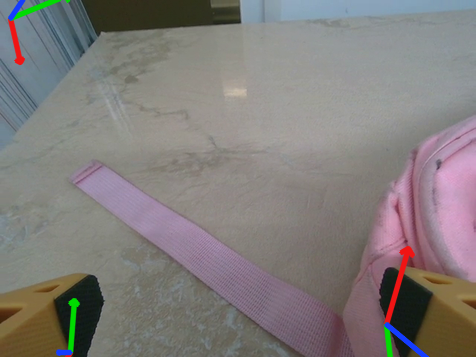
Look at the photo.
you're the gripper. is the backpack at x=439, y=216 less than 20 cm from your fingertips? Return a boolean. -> true
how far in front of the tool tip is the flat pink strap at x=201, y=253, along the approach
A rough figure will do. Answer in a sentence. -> The remaining forward travel before the fingers are even with the flat pink strap at x=201, y=253 is 7 cm.
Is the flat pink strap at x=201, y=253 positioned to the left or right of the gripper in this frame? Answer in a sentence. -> Relative to the end effector, the flat pink strap at x=201, y=253 falls on the left.
